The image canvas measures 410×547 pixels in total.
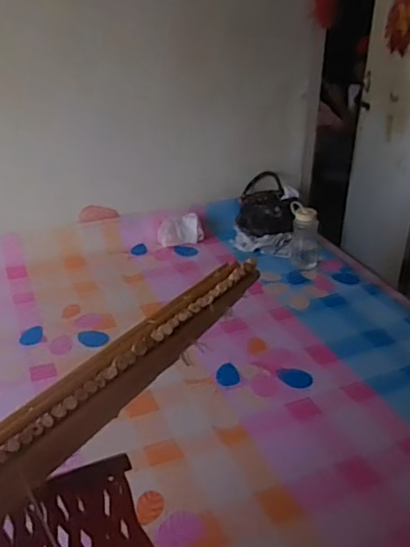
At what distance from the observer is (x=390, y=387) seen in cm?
120.1

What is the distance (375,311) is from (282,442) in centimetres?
52.3

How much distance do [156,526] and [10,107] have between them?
1290 millimetres

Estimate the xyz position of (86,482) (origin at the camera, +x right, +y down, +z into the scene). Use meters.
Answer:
(-0.154, 0.272, 0.720)

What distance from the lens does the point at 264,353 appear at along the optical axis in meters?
1.343

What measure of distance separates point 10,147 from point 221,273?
150.7cm

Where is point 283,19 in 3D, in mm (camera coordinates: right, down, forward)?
(230, -742, 1689)

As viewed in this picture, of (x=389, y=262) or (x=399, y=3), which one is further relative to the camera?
(x=389, y=262)

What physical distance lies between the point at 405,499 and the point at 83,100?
1428 mm

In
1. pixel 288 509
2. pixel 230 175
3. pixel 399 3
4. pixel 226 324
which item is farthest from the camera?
pixel 399 3

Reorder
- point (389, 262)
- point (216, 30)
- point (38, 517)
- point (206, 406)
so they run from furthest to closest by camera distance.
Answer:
point (389, 262) > point (216, 30) > point (206, 406) > point (38, 517)

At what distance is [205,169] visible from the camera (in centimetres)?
189.6

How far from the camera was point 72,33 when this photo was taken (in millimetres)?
1671

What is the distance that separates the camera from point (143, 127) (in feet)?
6.026

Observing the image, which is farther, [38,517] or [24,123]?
[24,123]

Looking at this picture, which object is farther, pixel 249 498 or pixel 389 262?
pixel 389 262

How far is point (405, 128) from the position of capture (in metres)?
2.253

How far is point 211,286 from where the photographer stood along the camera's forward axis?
1.329 ft

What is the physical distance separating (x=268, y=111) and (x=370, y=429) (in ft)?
3.594

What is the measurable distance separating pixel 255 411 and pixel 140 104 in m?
1.087

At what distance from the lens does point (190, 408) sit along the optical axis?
118.6cm

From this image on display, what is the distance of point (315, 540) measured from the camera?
0.874 meters

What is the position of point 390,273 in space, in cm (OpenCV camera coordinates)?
(79.2, -0.1, 237.2)
